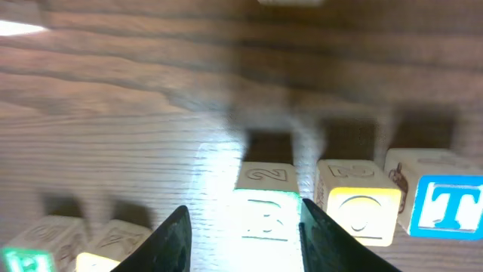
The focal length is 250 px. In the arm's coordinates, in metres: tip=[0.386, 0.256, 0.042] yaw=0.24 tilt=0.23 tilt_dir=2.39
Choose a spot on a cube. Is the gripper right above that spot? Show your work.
Cube: at (438, 177)
Spot straight below the gripper: (242, 210)
Error right in the picture ≈ 0.079 m
Error up in the picture ≈ 0.017 m
Picture right, in the arm's axes = (cos(yaw), sin(yaw)) = (cos(0.24), sin(0.24)) = (0.971, 0.238)
Picture up, in the arm's axes = (-sin(yaw), cos(yaw)) = (-0.238, 0.971)
Move = error right * picture right + error up * picture up = 0.079 * (0.971, 0.238) + 0.017 * (-0.238, 0.971) = (0.073, 0.035) m
New position = tip + move = (0.386, 0.256) + (0.073, 0.035) = (0.459, 0.291) m
Length of the move = sqrt(0.073^2 + 0.035^2) = 0.081 m
Lined up (within 0.02 m)? 0.081 >= 0.02, so no
